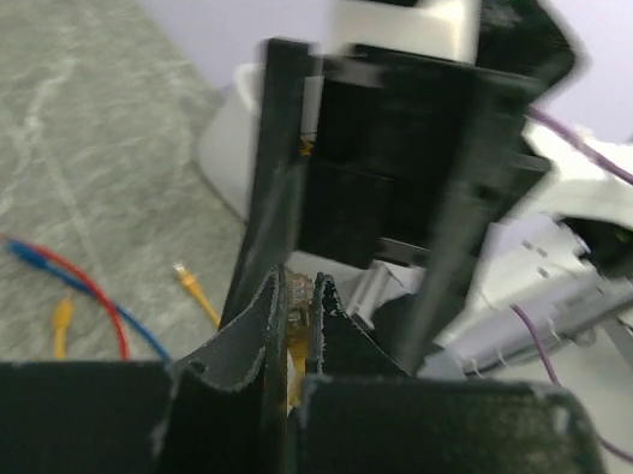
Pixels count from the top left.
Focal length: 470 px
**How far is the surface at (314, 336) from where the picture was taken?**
93 mm

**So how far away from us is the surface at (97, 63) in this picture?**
649 mm

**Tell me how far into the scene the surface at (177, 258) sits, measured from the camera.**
554 mm

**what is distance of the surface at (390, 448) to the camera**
31 mm

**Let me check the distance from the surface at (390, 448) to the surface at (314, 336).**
63 mm

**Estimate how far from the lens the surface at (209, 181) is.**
672 mm

